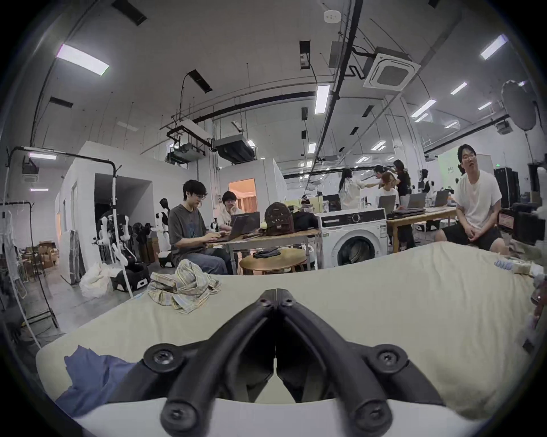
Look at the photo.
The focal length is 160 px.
Q: Which is nearer to the camera, would you say: the spot at pixel column 283, row 119 or the spot at pixel column 188, row 196?
A) the spot at pixel column 188, row 196 B) the spot at pixel column 283, row 119
A: A)
Q: How far is the spot at pixel column 307, row 95 from where the picture was taken?
A) 5.1 feet B) 10.1 feet
A: B)
Q: How far into the scene is the spot at pixel column 221, row 141, counting from the camera?
A) 15.7 feet B) 23.8 feet
A: A)
Q: I need to know: is the spot at pixel column 393, row 238 nearer the camera than the spot at pixel column 223, row 175 is?
A) No B) Yes
A: B)
Q: Checking: how far is the spot at pixel column 232, row 278 from my camera right now?
A) 1.4 feet B) 2.9 feet
A: B)
Q: If you measured straight from the spot at pixel column 307, row 95 to the spot at pixel column 223, row 175 with a ruler, what would you get?
A) 14.6 feet B) 8.7 feet
A: A)
